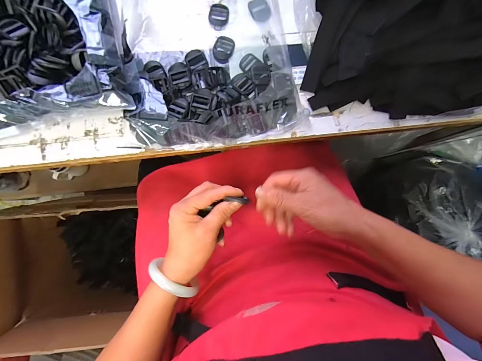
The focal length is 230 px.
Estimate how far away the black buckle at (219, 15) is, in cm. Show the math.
Opposite edges: (218, 3), (218, 29)
True span ≈ 4.4 cm
Span in pixels = 29 − 3 = 26 px
Distance from the camera = focal length × true span ÷ span in pixels = 230 × 4.4 ÷ 26 = 38.9 cm
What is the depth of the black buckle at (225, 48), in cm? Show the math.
Opposite edges: (229, 37), (217, 62)
True span ≈ 4.4 cm
Span in pixels = √((229 − 217)² + (62 − 37)²) = 28 px
Distance from the camera = focal length × true span ÷ span in pixels = 230 × 4.4 ÷ 28 = 36.1 cm
